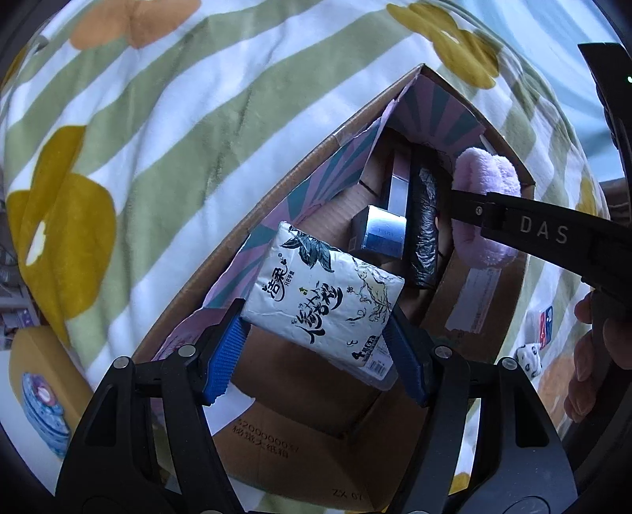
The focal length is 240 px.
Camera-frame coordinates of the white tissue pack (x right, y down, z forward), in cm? 0.2, 2.2, 9.5
